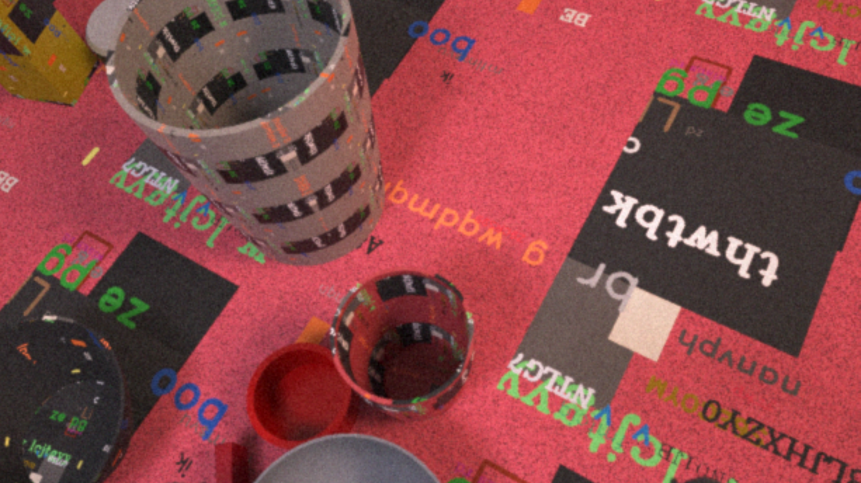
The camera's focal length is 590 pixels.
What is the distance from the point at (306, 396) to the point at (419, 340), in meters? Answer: 0.087
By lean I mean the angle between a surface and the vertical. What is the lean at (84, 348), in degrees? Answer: 26
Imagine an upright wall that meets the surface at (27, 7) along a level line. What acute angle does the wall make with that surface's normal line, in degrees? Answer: 90
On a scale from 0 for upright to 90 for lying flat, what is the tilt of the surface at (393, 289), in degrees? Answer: 2
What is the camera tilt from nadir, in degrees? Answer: 28
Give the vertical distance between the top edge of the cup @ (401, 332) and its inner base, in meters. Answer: 0.105
